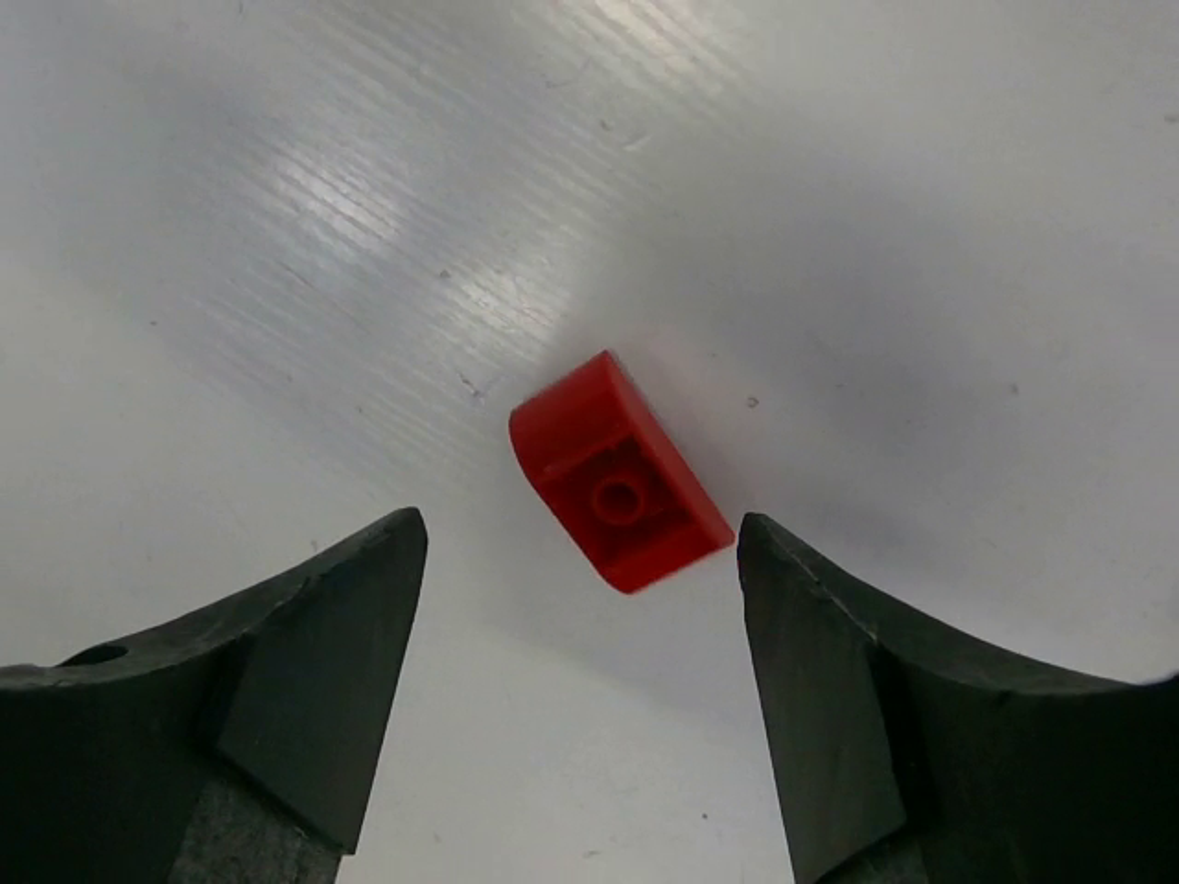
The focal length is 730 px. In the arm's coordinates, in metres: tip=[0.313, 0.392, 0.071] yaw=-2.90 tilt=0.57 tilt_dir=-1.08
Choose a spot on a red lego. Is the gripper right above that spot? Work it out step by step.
Red lego: at (621, 474)
Where the gripper would land: (598, 484)
Error right in the image: about 0.005 m
Error up in the image: about 0.004 m
Image right, in the arm's axes = (cos(yaw), sin(yaw)) = (cos(-2.90), sin(-2.90)) = (-0.971, -0.239)
Image up, in the arm's axes = (-sin(yaw), cos(yaw)) = (0.239, -0.971)
Move = error right * image right + error up * image up = 0.005 * (-0.971, -0.239) + 0.004 * (0.239, -0.971) = (-0.004, -0.005) m
Target = tip + move = (0.313, 0.392) + (-0.004, -0.005) = (0.309, 0.387) m
Length of the move = sqrt((-0.004)^2 + (-0.005)^2) = 0.006 m
Lined up (within 0.02 m)? 0.006 < 0.02, so yes
